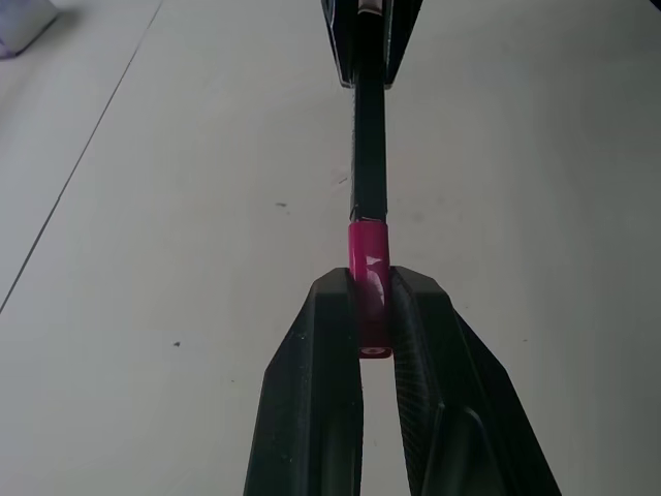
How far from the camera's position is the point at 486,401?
0.060m

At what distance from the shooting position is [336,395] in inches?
2.37

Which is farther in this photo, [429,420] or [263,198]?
[263,198]

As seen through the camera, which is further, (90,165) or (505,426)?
(90,165)

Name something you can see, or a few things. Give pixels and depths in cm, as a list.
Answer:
- marker (370, 155): 11.0 cm
- cap (368, 271): 9.6 cm

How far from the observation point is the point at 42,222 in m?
0.254

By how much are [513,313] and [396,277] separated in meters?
0.084

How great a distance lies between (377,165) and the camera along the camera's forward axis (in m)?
0.109

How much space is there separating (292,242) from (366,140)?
9.1 cm

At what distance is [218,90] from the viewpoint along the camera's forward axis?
286 mm

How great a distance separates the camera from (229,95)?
0.913ft

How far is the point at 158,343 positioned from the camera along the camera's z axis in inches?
7.19

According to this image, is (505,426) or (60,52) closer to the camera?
(505,426)

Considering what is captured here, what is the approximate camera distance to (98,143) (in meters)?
0.288

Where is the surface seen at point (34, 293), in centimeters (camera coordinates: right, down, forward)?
(-16.2, 2.5, 22.1)

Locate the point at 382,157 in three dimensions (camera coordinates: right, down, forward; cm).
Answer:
(1.4, -2.5, 11.0)

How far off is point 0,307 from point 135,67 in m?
0.223

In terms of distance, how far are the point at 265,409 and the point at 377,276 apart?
0.043 m
